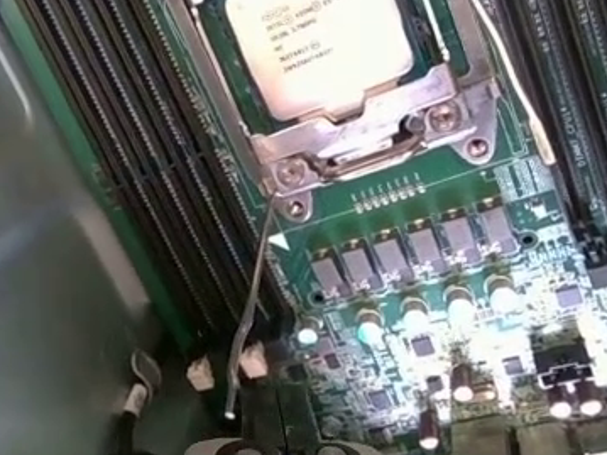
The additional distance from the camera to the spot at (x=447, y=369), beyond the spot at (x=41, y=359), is 1.8 inches.
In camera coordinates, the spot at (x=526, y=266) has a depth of 8.2 inches.
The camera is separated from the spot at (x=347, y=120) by 7.5 inches.
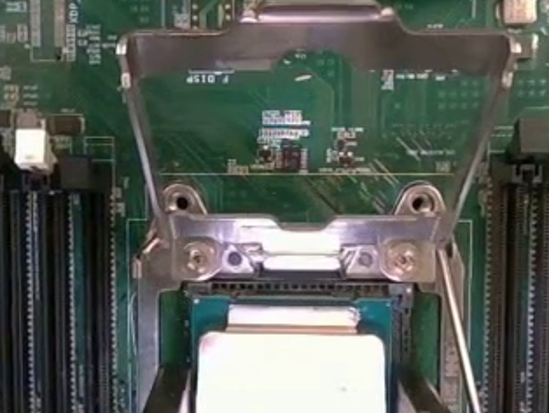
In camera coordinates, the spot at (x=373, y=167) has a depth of 6.4 inches.
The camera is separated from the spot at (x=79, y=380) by 6.4 inches.
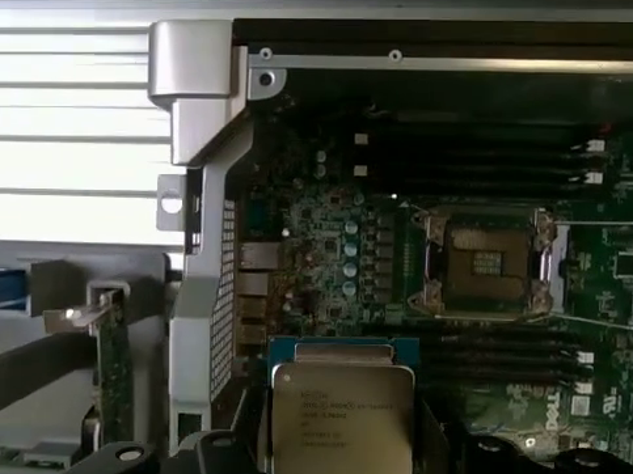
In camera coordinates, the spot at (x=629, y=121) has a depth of 13.0 inches.
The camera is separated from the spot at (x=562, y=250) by 13.5 inches.
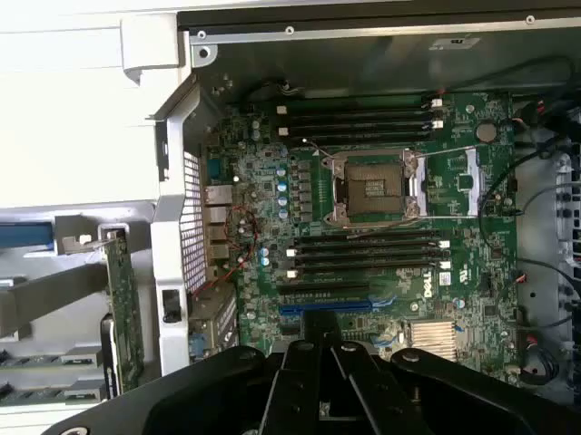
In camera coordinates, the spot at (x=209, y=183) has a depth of 13.7 inches.
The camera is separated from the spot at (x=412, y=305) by 14.4 inches.
